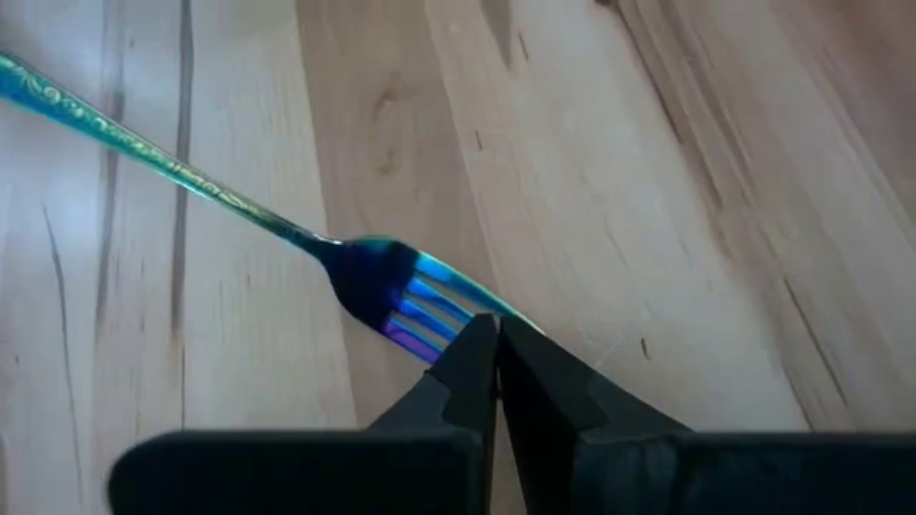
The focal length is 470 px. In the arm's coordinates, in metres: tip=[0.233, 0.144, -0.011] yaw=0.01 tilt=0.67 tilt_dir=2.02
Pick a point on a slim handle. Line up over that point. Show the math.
Slim handle: pixel (215, 186)
Where the gripper would land: (506, 336)
Error right in the picture ≈ -0.095 m
Error up in the picture ≈ 0.049 m
Picture right, in the arm's axes = (cos(yaw), sin(yaw)) = (cos(0.01), sin(0.01)) = (1.000, 0.010)
Picture up, in the arm's axes = (-sin(yaw), cos(yaw)) = (-0.010, 1.000)
Move = error right × picture right + error up × picture up = -0.095 × (1.000, 0.010) + 0.049 × (-0.010, 1.000) = (-0.095, 0.048) m
Goal = tip + move = (0.233, 0.144) + (-0.095, 0.048) = (0.138, 0.192) m
Length of the move = √((-0.095)² + 0.048²) = 0.106 m
Lined up already (within 0.02 m)? 0.106 ≥ 0.02, so no
